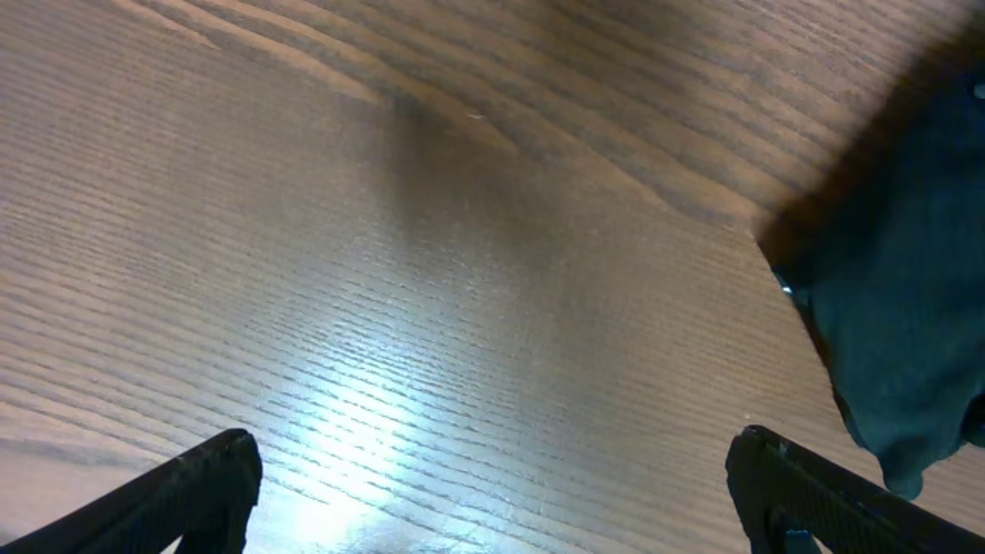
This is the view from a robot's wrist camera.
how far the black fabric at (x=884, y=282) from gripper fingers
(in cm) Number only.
21.6
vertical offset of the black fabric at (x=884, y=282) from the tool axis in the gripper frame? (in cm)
2.7 down
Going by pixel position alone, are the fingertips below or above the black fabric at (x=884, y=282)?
below
